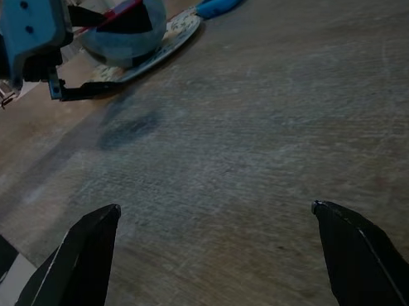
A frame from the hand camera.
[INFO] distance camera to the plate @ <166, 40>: 42 cm
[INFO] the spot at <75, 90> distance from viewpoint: 34 cm
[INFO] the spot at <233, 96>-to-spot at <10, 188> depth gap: 7 cm
